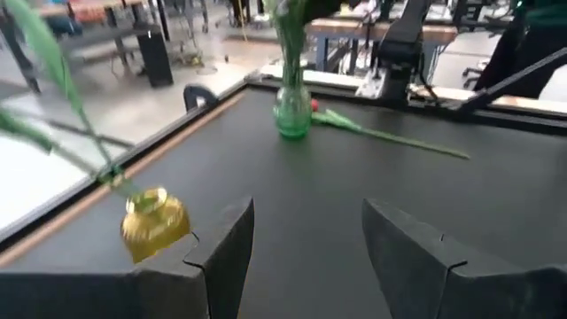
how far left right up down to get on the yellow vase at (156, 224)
left: 13 cm, down: 9 cm
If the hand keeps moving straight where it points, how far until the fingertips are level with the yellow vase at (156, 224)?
about 14 cm
